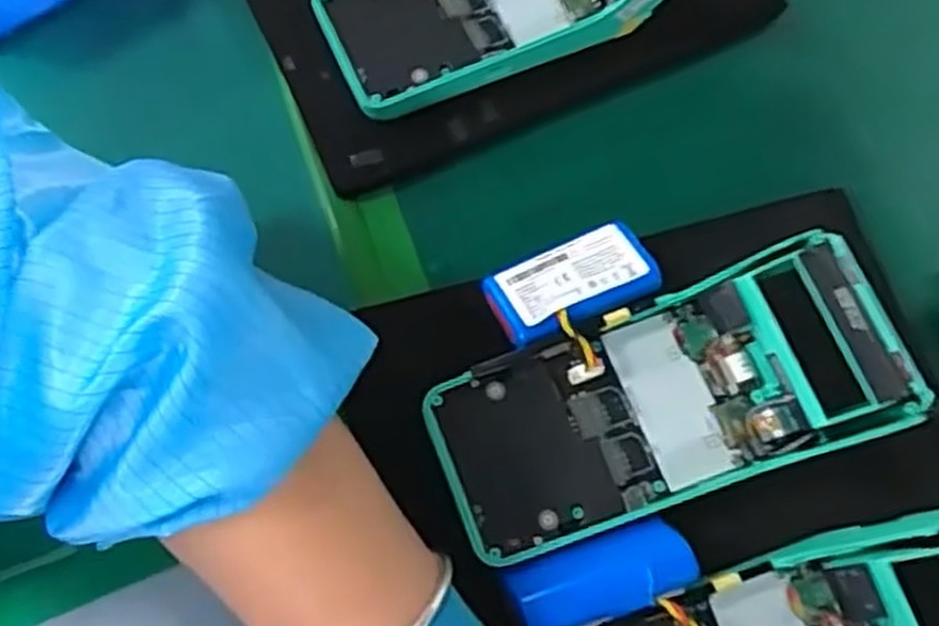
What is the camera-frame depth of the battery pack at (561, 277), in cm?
35.1
